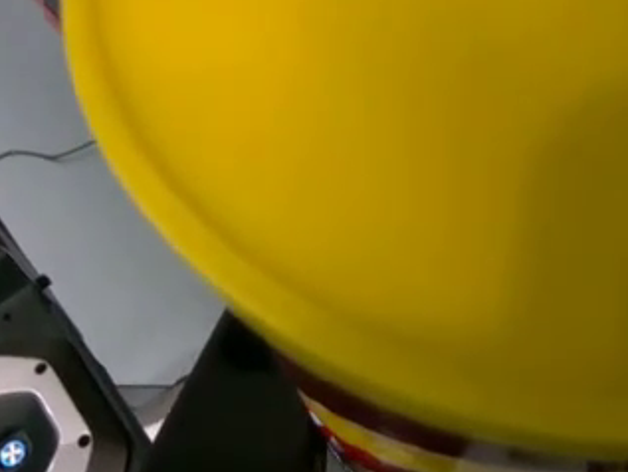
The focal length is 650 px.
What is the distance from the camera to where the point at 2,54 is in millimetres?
1636

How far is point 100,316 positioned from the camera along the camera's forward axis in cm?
135.8

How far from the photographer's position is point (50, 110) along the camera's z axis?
1.540 m

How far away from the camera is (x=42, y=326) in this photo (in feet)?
1.501

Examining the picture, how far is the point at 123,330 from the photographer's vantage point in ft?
4.368

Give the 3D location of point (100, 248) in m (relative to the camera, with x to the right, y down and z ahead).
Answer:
(-0.439, 0.026, 1.412)

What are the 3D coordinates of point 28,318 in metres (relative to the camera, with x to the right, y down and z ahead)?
(-0.187, 0.054, 0.458)

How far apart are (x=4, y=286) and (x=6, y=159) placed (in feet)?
3.999

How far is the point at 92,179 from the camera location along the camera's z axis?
58.13 inches

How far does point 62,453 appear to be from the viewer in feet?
1.377

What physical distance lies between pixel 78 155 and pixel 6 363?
113.9 centimetres

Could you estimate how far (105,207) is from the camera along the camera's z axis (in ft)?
4.731

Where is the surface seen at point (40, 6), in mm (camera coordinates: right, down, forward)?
(-665, -563, 1645)

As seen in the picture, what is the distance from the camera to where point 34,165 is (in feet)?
5.029
